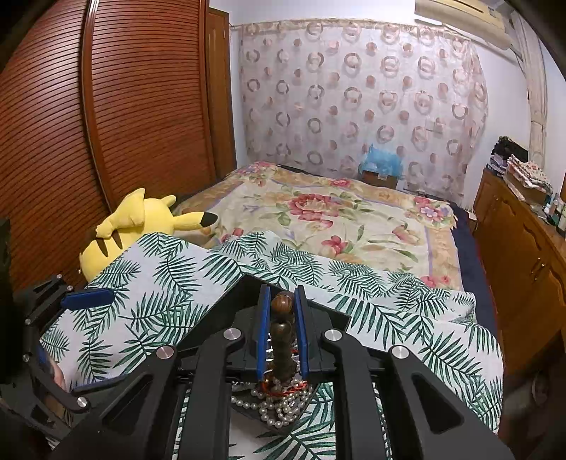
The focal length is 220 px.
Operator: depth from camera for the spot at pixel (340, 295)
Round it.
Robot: 0.28 m
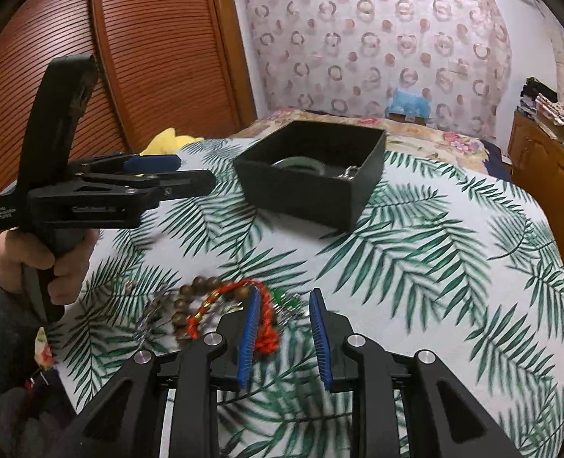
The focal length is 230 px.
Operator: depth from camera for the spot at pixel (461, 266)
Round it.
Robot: 0.16 m
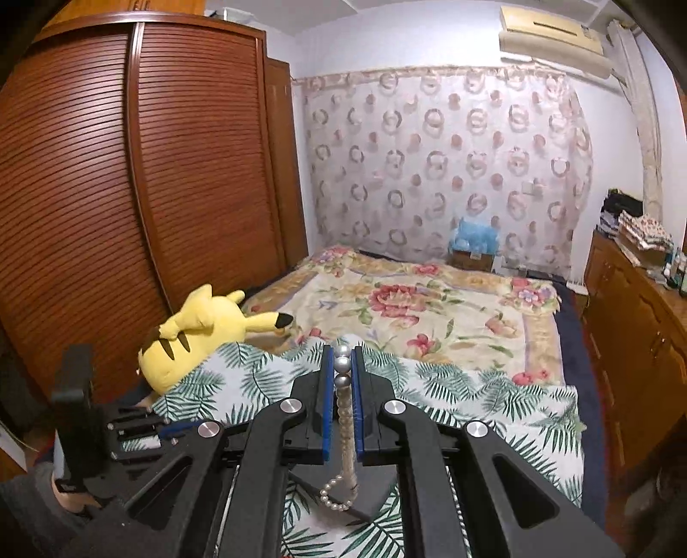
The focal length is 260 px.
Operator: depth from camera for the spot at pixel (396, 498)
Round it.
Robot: 0.24 m
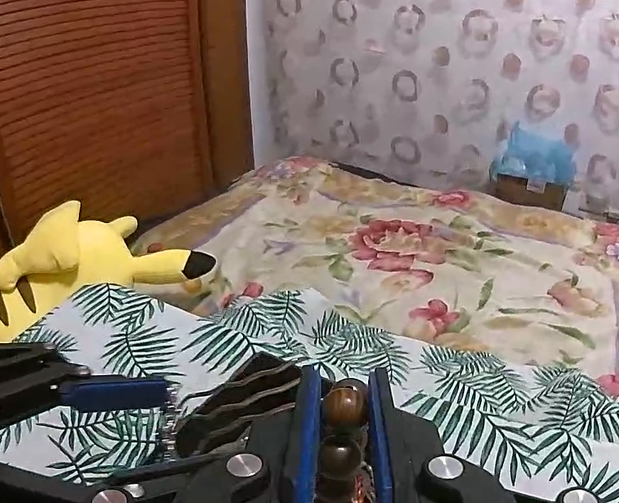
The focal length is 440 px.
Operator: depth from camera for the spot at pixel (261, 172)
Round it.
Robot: 1.52 m
